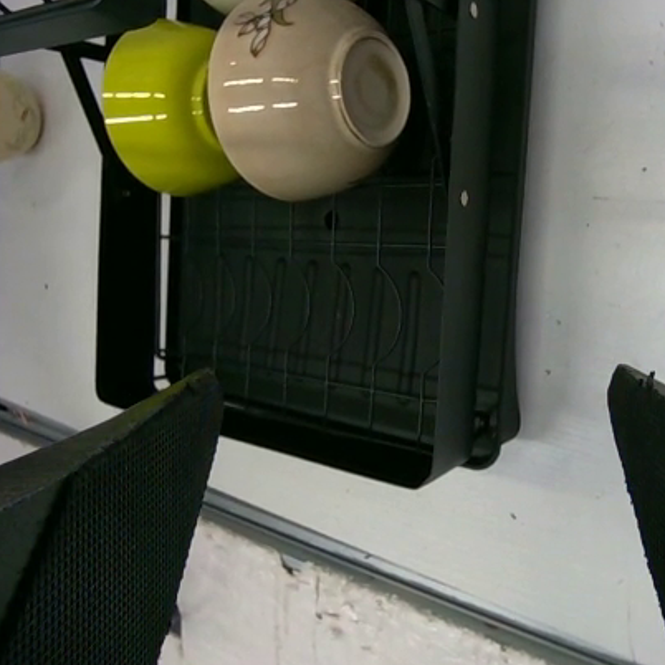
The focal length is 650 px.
Looking at the lime-yellow bowl at (x=156, y=114), you'd find the gripper off to the right in this shot.
Between the dish rack at (x=351, y=316) and the cream bowl at (x=306, y=85), the object the gripper's fingertips would have to travel a shorter distance to reach is the cream bowl.
Vertical direction in the photo, the lime-yellow bowl at (x=156, y=114) to the dish rack at (x=351, y=316): down.
